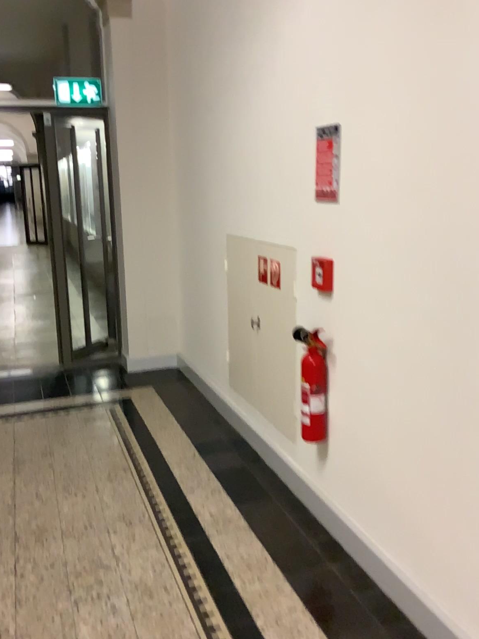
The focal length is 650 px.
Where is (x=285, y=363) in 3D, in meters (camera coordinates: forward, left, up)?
(3.28, -0.23, -0.22)

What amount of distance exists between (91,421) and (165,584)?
199 cm

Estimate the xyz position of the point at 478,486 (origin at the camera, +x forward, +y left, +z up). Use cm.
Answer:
(195, -71, -49)

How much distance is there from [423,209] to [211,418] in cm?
262

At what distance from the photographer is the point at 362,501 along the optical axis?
2.65 metres

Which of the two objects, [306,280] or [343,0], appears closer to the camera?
[343,0]

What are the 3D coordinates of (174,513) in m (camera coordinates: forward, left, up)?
(3.13, 0.31, -0.93)

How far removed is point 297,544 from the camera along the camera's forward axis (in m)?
2.86

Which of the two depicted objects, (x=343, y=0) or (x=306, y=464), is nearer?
(x=343, y=0)

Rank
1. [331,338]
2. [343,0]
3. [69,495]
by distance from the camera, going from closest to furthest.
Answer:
1. [343,0]
2. [331,338]
3. [69,495]

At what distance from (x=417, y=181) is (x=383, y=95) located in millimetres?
363

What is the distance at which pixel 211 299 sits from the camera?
179 inches

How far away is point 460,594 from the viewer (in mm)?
2054

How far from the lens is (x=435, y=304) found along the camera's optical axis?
6.83 ft

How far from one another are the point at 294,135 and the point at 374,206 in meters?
0.76

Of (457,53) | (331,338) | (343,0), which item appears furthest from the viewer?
(331,338)

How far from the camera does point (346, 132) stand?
254 centimetres

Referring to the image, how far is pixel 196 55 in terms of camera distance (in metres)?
4.47

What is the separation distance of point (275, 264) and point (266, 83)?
2.96 ft

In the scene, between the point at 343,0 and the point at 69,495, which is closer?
the point at 343,0

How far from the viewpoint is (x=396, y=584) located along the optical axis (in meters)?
2.42

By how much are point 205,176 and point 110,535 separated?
2.54m

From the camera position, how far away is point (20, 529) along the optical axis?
3.00 metres
